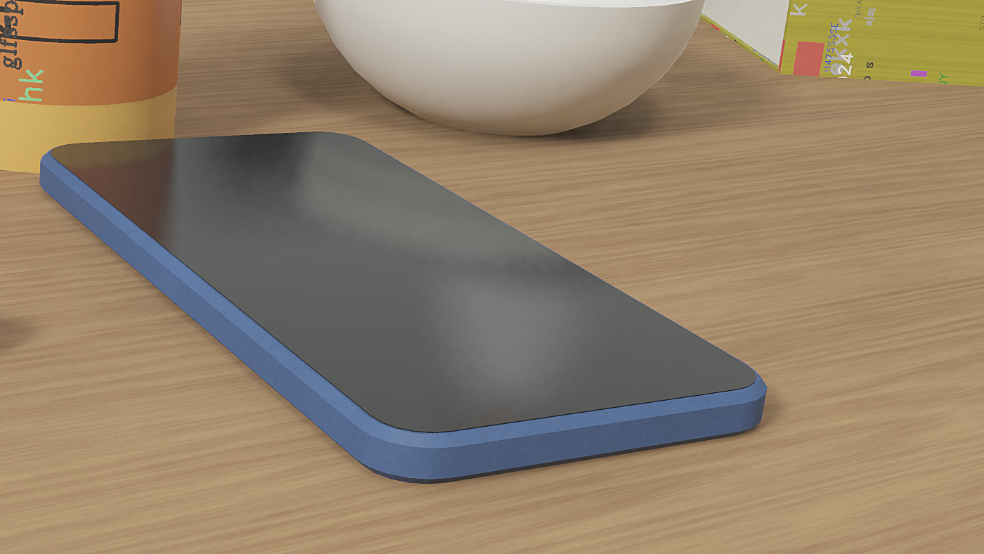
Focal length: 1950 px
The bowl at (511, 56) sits forty-five centimetres from the camera.
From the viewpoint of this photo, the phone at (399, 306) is thirty-four centimetres away.
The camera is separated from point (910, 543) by twenty-nine centimetres.
